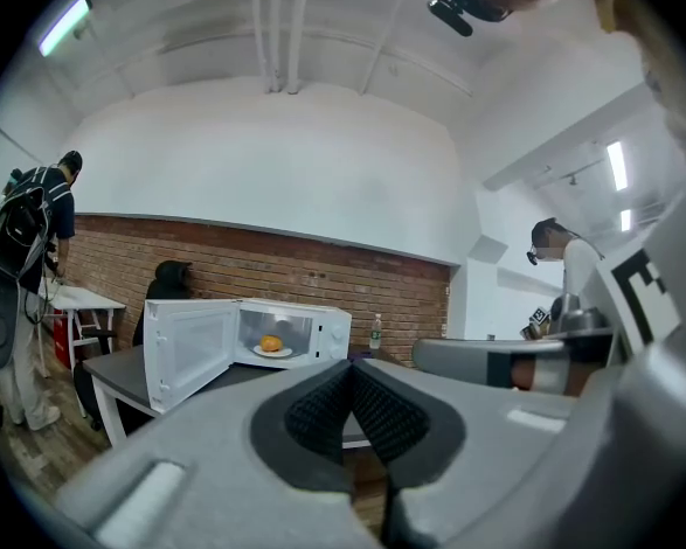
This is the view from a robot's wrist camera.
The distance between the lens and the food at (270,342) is 646 millimetres.
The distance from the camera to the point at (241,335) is 691 millimetres.
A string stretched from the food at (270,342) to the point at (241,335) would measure 164 millimetres.
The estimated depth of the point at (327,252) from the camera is 1189 millimetres.
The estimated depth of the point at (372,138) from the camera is 1236 millimetres.
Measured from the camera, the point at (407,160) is 1271 millimetres away.
